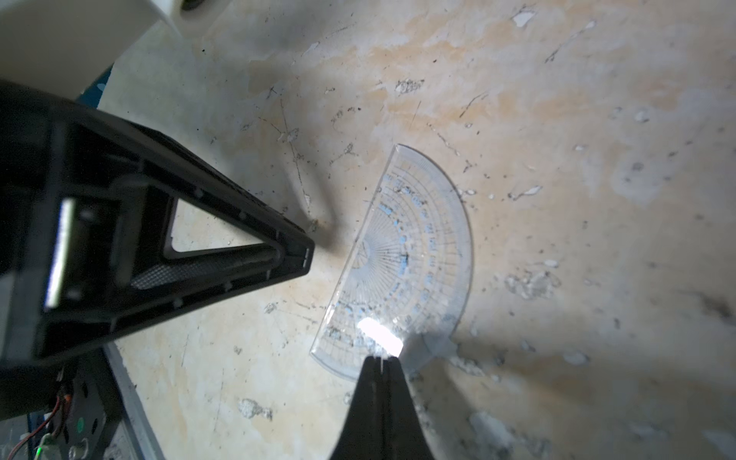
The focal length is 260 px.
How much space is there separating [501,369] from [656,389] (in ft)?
0.134

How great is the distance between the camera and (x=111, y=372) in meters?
0.213

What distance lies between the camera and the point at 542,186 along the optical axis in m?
0.095

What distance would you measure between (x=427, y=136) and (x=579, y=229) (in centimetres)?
6.8

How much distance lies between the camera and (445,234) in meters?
0.108

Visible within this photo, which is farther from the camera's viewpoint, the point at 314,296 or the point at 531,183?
the point at 314,296

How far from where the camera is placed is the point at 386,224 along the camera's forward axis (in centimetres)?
12.0

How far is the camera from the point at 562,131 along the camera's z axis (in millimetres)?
94

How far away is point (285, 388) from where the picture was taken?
0.435ft

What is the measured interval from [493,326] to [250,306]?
13.3 centimetres

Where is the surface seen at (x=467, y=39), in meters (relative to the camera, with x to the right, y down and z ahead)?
(0.039, -0.078, 0.117)

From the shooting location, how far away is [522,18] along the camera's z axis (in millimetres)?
107

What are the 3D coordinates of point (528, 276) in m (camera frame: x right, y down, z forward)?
(0.053, 0.018, 0.092)

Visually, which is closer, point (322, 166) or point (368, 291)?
point (368, 291)

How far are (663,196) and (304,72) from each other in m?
0.180

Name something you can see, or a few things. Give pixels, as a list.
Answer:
- clear semicircular protractor (406, 259)

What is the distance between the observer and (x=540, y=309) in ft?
0.293

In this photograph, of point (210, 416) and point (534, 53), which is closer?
point (534, 53)
